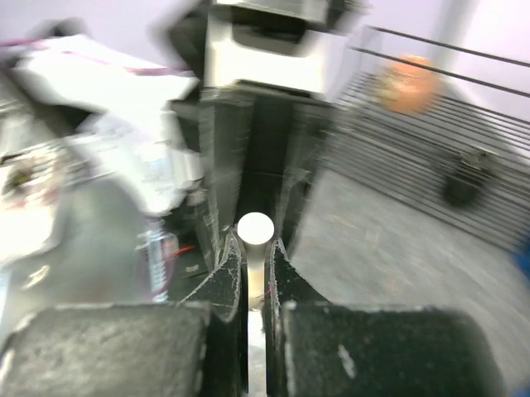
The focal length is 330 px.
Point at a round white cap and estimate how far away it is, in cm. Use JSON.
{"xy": [254, 227], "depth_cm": 13.4}
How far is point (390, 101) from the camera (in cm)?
63.3
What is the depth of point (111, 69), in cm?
33.9
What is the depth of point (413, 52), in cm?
85.9
